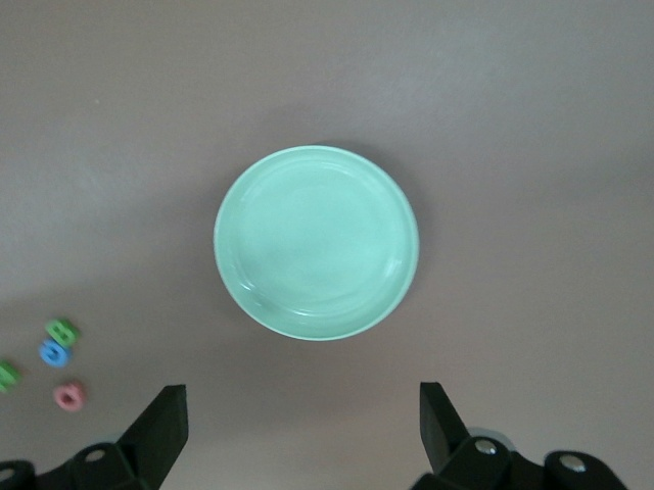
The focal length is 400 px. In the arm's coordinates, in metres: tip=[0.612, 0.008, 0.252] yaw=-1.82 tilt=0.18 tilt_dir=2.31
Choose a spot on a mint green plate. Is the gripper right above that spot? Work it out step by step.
Mint green plate: at (317, 230)
Going straight down, the gripper lands at: (339, 241)
Offset right in the image ≈ -0.023 m
Offset up in the image ≈ 0.012 m
Image right, in the arm's axes = (cos(yaw), sin(yaw)) = (cos(-1.82), sin(-1.82)) = (-0.247, -0.969)
Image up, in the arm's axes = (-sin(yaw), cos(yaw)) = (0.969, -0.247)
Move = offset right × image right + offset up × image up = -0.023 × (-0.247, -0.969) + 0.012 × (0.969, -0.247) = (0.017, 0.019) m
New position = tip + move = (0.612, 0.008) + (0.017, 0.019) = (0.629, 0.027) m
Length of the move = √(0.017² + 0.019²) = 0.025 m
Lined up (within 0.02 m)? 0.025 ≥ 0.02, so no
